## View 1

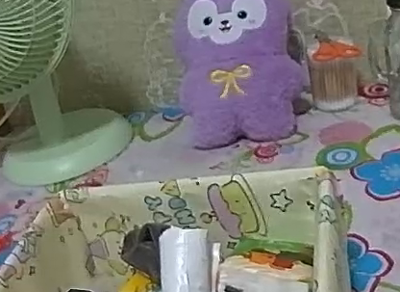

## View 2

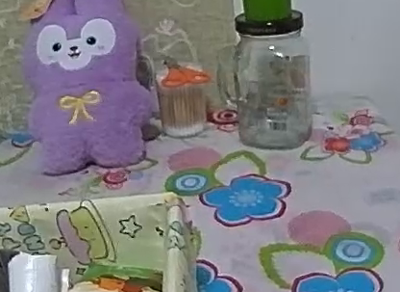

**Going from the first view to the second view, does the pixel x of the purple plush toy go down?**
yes

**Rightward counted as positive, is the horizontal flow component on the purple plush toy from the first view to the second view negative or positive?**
negative

